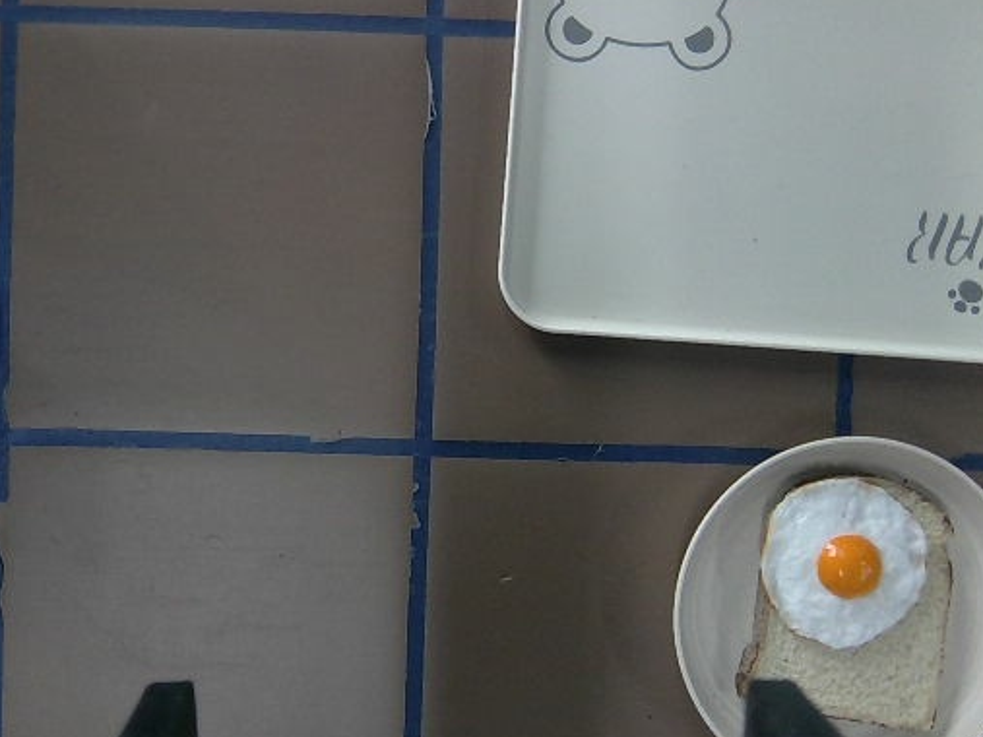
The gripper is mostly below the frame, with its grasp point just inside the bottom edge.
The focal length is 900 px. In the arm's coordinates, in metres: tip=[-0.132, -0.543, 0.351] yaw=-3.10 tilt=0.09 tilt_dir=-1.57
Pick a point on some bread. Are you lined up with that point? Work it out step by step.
Bread: pixel (881, 683)
Going straight down, the gripper lands at: (413, 472)
Gap right in the image ≈ 0.259 m
Gap up in the image ≈ -0.119 m
Image right, in the arm's axes = (cos(yaw), sin(yaw)) = (cos(-3.10), sin(-3.10)) = (-0.999, -0.042)
Image up, in the arm's axes = (-sin(yaw), cos(yaw)) = (0.042, -0.999)
Move = gap right · image right + gap up · image up = 0.259 · (-0.999, -0.042) + (-0.119) · (0.042, -0.999) = (-0.264, 0.108) m
Target = tip + move = (-0.132, -0.543) + (-0.264, 0.108) = (-0.396, -0.435) m
Distance to move = √((-0.264)² + 0.108²) = 0.285 m
Lined up (within 0.02 m)? 0.285 ≥ 0.02, so no
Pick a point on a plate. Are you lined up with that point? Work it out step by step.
Plate: pixel (718, 582)
Going straight down, the gripper lands at: (413, 472)
Gap right in the image ≈ 0.172 m
Gap up in the image ≈ -0.064 m
Image right, in the arm's axes = (cos(yaw), sin(yaw)) = (cos(-3.10), sin(-3.10)) = (-0.999, -0.042)
Image up, in the arm's axes = (-sin(yaw), cos(yaw)) = (0.042, -0.999)
Move = gap right · image right + gap up · image up = 0.172 · (-0.999, -0.042) + (-0.064) · (0.042, -0.999) = (-0.175, 0.057) m
Target = tip + move = (-0.132, -0.543) + (-0.175, 0.057) = (-0.307, -0.486) m
Distance to move = √((-0.175)² + 0.057²) = 0.184 m
Lined up (within 0.02 m)? 0.184 ≥ 0.02, so no
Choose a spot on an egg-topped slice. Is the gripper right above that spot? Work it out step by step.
Egg-topped slice: pixel (846, 547)
Going straight down, the gripper lands at: (413, 472)
Gap right in the image ≈ 0.233 m
Gap up in the image ≈ -0.040 m
Image right, in the arm's axes = (cos(yaw), sin(yaw)) = (cos(-3.10), sin(-3.10)) = (-0.999, -0.042)
Image up, in the arm's axes = (-sin(yaw), cos(yaw)) = (0.042, -0.999)
Move = gap right · image right + gap up · image up = 0.233 · (-0.999, -0.042) + (-0.040) · (0.042, -0.999) = (-0.234, 0.030) m
Target = tip + move = (-0.132, -0.543) + (-0.234, 0.030) = (-0.366, -0.513) m
Distance to move = √((-0.234)² + 0.030²) = 0.236 m
Lined up (within 0.02 m)? 0.236 ≥ 0.02, so no
